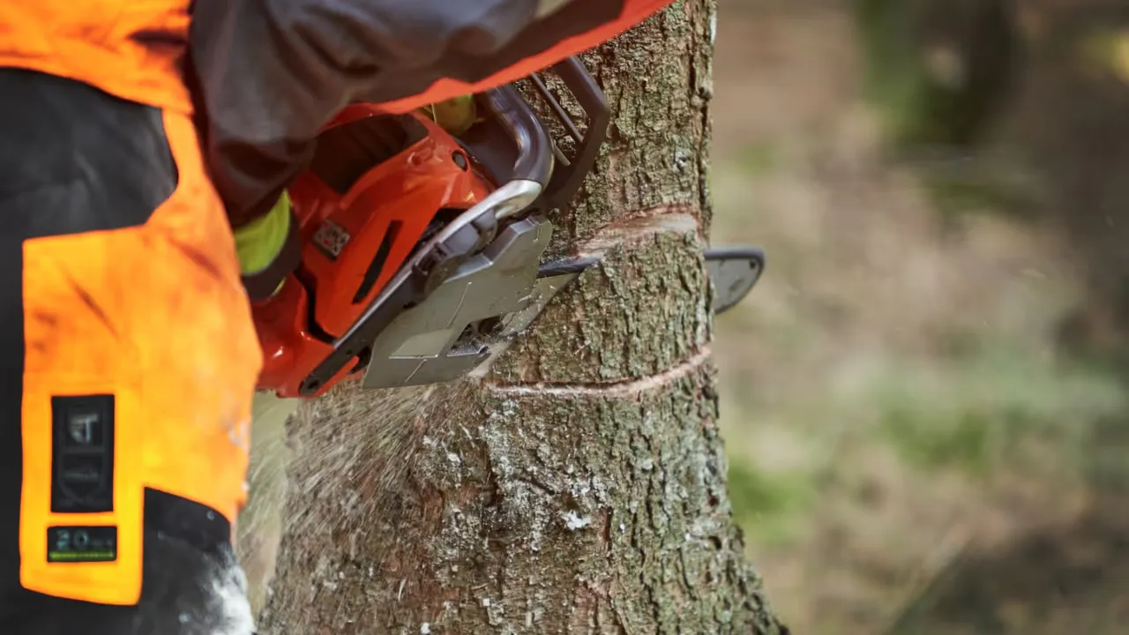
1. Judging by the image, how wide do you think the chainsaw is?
around 0.26 m
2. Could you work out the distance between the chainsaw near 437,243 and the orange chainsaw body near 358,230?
around 0.08 m
